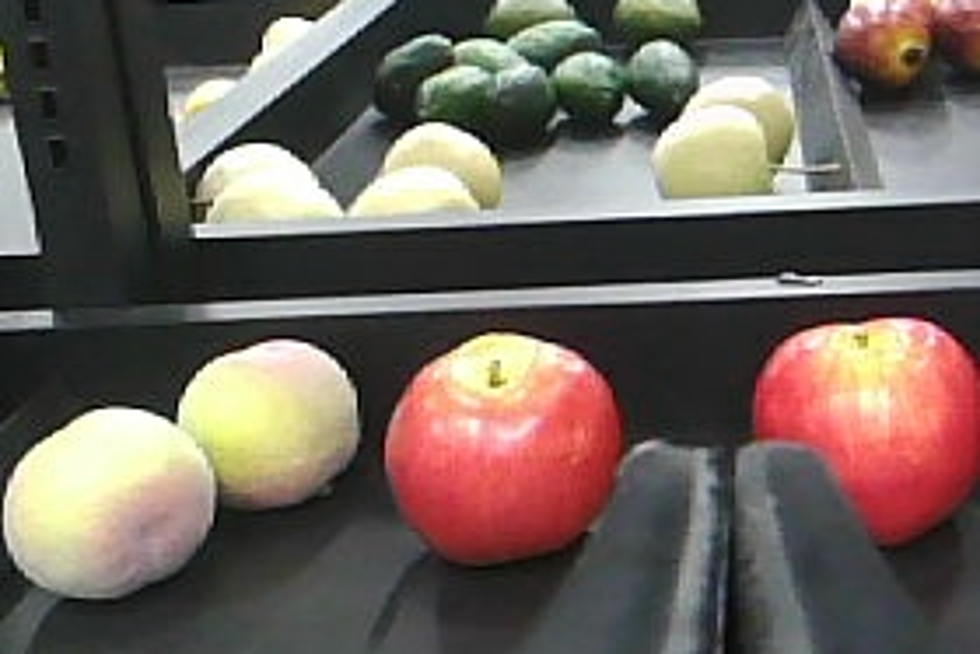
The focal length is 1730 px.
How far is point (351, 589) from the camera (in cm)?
71.8
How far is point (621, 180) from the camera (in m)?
1.215
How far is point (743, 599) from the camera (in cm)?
9.9
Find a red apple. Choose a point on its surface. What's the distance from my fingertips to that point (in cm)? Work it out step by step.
Where the fingertips would meet: at (719, 577), depth ~ 12.0 cm
Red apple: at (887, 396), depth ~ 69.3 cm
Forward = object depth - fingertip depth = 69.3 - 12.0 = 57.3 cm
Right of the fingertips ~ 6.8 cm
Down from the fingertips ~ 7.0 cm
Straight-line distance = sqrt(forward**2 + right**2 + down**2) = sqrt(57.3**2 + 6.8**2 + 7.0**2) = 58.1 cm
